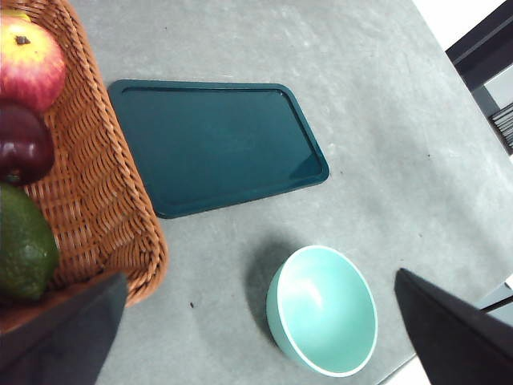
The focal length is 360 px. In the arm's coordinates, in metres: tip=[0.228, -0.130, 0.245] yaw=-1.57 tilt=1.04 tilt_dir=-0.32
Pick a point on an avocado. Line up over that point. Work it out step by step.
Avocado: at (29, 253)
Where the gripper would land: (129, 373)
Offset right in the picture ~ -0.088 m
Offset up in the picture ~ 0.060 m
Picture right, in the arm's axes = (cos(yaw), sin(yaw)) = (cos(-1.57), sin(-1.57)) = (0.001, -1.000)
Picture up, in the arm's axes = (-sin(yaw), cos(yaw)) = (1.000, 0.001)
Move = offset right * picture right + offset up * picture up = -0.088 * (0.001, -1.000) + 0.060 * (1.000, 0.001) = (0.060, 0.088) m
Goal = tip + move = (0.228, -0.130) + (0.060, 0.088) = (0.288, -0.042) m
Length of the move = sqrt(0.060**2 + 0.088**2) = 0.107 m
Lined up before moving (within 0.02 m)? 0.107 >= 0.02, so no
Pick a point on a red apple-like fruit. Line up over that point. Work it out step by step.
Red apple-like fruit: at (33, 67)
Where the gripper would land: (129, 373)
Offset right in the picture ~ -0.126 m
Offset up in the picture ~ 0.190 m
Picture right, in the arm's axes = (cos(yaw), sin(yaw)) = (cos(-1.57), sin(-1.57)) = (0.001, -1.000)
Picture up, in the arm's axes = (-sin(yaw), cos(yaw)) = (1.000, 0.001)
Move = offset right * picture right + offset up * picture up = -0.126 * (0.001, -1.000) + 0.190 * (1.000, 0.001) = (0.190, 0.126) m
Goal = tip + move = (0.228, -0.130) + (0.190, 0.126) = (0.418, -0.004) m
Length of the move = sqrt(0.190**2 + 0.126**2) = 0.228 m
Lined up before moving (within 0.02 m)? 0.228 >= 0.02, so no
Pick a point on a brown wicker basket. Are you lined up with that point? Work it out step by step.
Brown wicker basket: at (93, 200)
Where the gripper would land: (129, 373)
Offset right in the picture ~ -0.060 m
Offset up in the picture ~ 0.123 m
Picture right, in the arm's axes = (cos(yaw), sin(yaw)) = (cos(-1.57), sin(-1.57)) = (0.001, -1.000)
Picture up, in the arm's axes = (-sin(yaw), cos(yaw)) = (1.000, 0.001)
Move = offset right * picture right + offset up * picture up = -0.060 * (0.001, -1.000) + 0.123 * (1.000, 0.001) = (0.123, 0.060) m
Goal = tip + move = (0.228, -0.130) + (0.123, 0.060) = (0.351, -0.070) m
Length of the move = sqrt(0.123**2 + 0.060**2) = 0.137 m
Lined up (within 0.02 m)? 0.137 >= 0.02, so no
